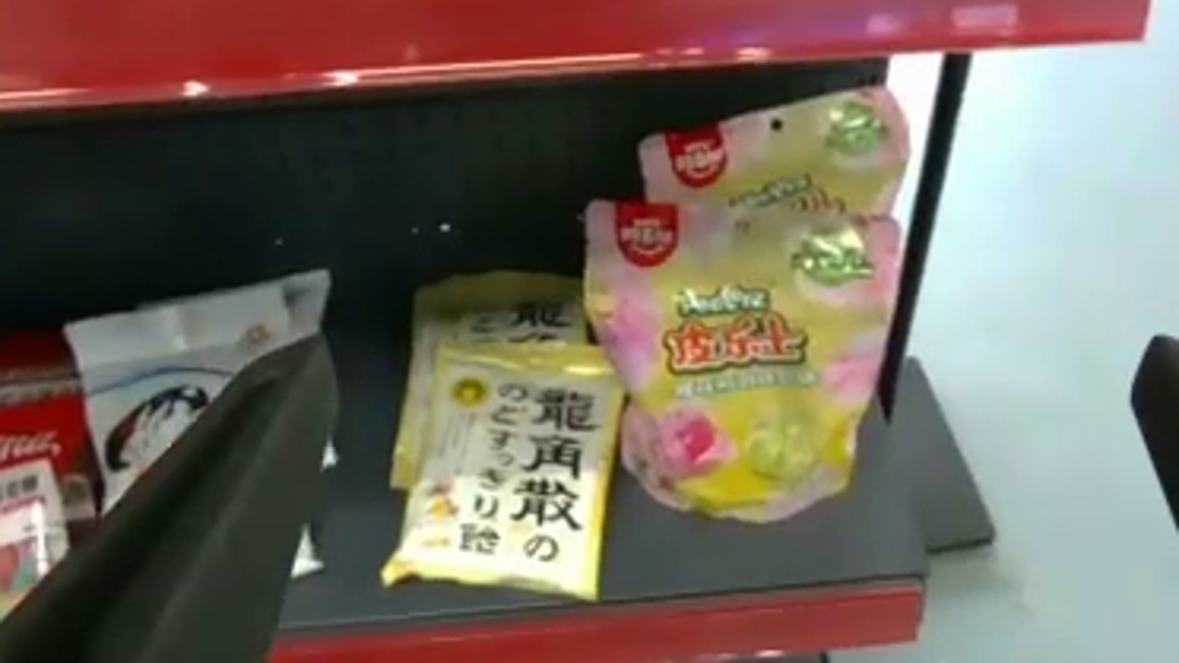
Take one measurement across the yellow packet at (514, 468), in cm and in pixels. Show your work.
Physical size ≈ 12.0 cm
Edge pixels: (423, 457), (608, 481)
Size in pixels = √((608 − 423)² + (481 − 457)²) = 187 px
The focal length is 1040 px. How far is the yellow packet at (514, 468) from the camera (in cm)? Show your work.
Depth = focal length × physical size / size in pixels = 1040 × 12.0 / 187 = 66.7 cm
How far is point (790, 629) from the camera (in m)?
0.64
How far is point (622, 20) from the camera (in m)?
0.31
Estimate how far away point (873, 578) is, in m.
0.64
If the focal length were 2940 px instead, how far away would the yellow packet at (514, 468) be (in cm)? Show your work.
Depth = focal length × physical size / size in pixels = 2940 × 12.0 / 187 = 188.7 cm
